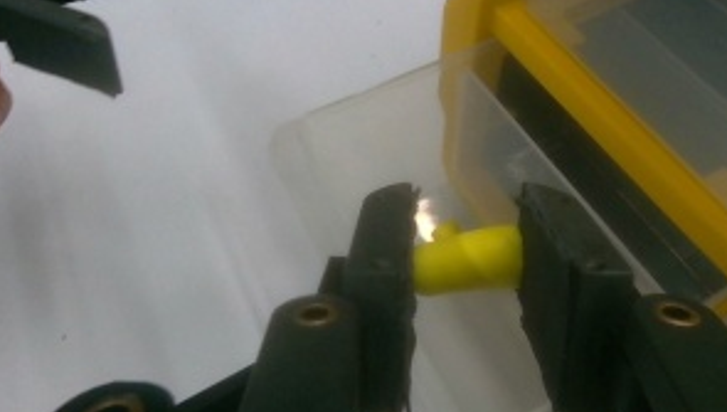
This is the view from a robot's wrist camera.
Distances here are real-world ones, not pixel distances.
(1) Calculate the distance from the point at column 356, row 297 to the point at column 13, row 339.
Solution: Approx. 24.6 centimetres
(2) How much depth separates the point at column 356, row 297 from the point at column 383, row 129?
Solution: Approx. 13.1 centimetres
(3) What's the camera's distance to the point at column 168, row 70?
Solution: Approx. 34.9 centimetres
(4) Please verify whether the lens is less than 59 centimetres from the point at column 13, row 339.
Solution: Yes
(5) Has the point at column 205, row 275 got more than 38 centimetres of space between it and the camera?
Solution: No
